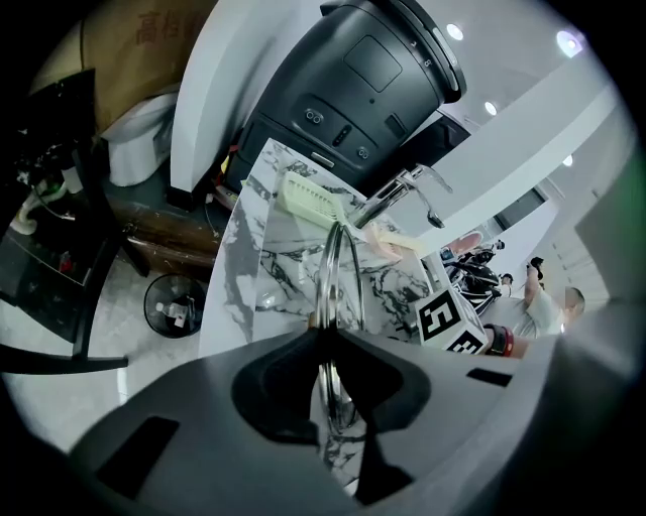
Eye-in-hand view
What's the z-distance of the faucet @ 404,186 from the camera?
about 9.2 inches
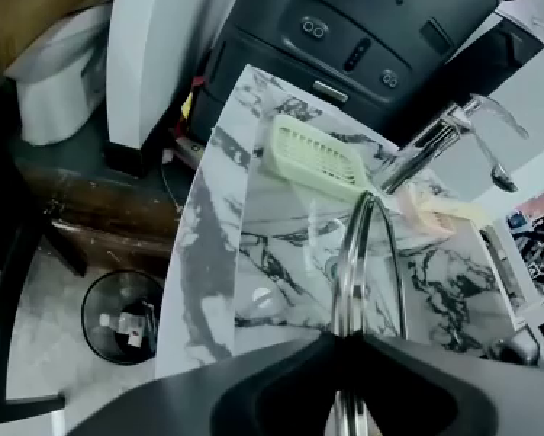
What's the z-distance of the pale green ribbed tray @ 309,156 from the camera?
about 9.7 inches
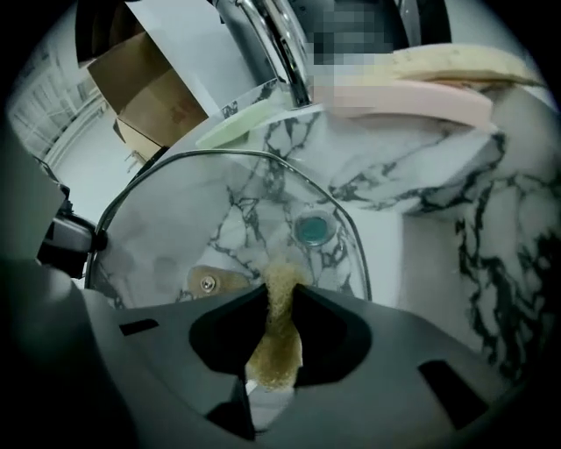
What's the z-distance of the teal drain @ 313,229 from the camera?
about 7.1 inches
